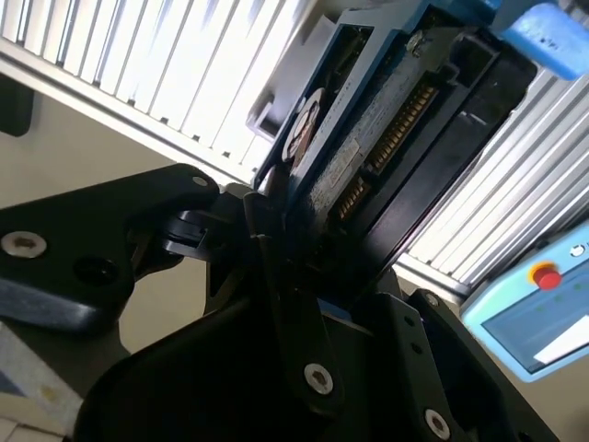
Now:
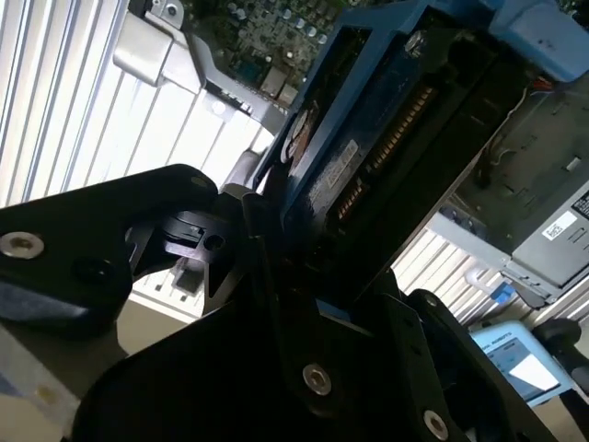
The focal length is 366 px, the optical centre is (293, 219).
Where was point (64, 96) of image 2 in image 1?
out of view
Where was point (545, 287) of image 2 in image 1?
out of view
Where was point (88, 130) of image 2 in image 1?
out of view
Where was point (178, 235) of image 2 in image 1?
moved
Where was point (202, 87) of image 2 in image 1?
out of view
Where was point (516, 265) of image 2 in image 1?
out of view
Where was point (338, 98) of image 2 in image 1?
moved
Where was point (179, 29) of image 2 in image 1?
out of view
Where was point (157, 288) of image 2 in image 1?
[224, 156]
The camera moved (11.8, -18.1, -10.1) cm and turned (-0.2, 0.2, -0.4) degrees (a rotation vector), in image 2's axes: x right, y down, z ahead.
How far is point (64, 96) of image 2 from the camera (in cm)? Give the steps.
Same point in image 1: out of view, so can't triangulate
Estimated depth ≈ 40.6 cm
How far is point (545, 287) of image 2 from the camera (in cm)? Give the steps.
Same point in image 1: out of view, so can't triangulate
Estimated depth ≈ 32.6 cm
